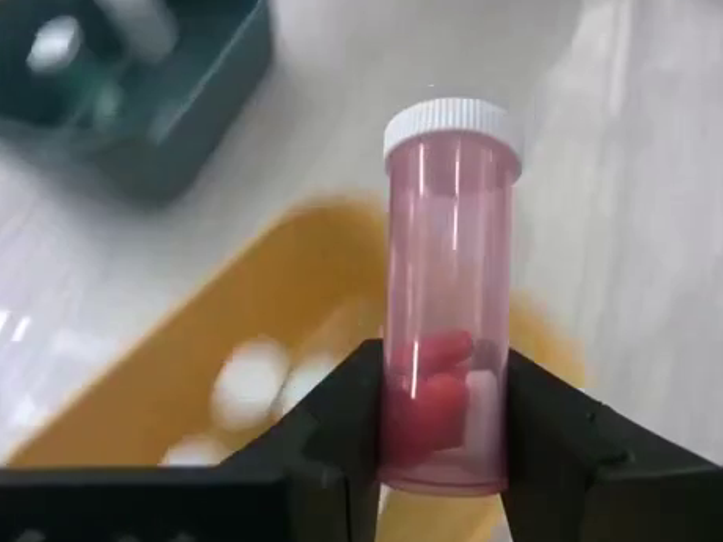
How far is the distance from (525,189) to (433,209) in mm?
234

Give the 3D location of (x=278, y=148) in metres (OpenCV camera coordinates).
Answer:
(-0.055, -0.082, 0.343)

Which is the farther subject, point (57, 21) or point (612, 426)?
point (57, 21)

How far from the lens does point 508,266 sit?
0.302ft

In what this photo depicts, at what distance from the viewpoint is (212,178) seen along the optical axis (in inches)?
13.33

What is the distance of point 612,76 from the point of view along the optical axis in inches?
13.27

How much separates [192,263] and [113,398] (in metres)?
0.124

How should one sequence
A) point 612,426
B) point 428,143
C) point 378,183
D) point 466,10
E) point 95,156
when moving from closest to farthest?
point 612,426 < point 428,143 < point 95,156 < point 378,183 < point 466,10

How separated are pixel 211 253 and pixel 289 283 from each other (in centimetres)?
9.5

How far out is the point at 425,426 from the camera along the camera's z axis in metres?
0.082

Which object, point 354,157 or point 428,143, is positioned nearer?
point 428,143

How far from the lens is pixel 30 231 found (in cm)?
33.7

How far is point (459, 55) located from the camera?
36.3cm

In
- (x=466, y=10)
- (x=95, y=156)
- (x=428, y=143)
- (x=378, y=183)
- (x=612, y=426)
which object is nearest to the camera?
(x=612, y=426)

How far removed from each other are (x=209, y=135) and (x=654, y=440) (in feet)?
1.053

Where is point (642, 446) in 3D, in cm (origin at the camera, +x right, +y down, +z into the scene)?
(3.5, 2.2, 6.1)

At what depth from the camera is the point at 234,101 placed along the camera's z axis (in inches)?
13.61

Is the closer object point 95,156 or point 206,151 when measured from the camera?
point 95,156

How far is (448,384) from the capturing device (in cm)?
8.3

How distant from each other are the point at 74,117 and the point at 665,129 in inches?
15.89

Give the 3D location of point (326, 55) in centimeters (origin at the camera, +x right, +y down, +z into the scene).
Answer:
(-2.6, -16.0, 38.0)

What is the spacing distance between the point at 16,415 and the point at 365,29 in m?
0.341

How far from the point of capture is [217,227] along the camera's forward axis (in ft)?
1.049
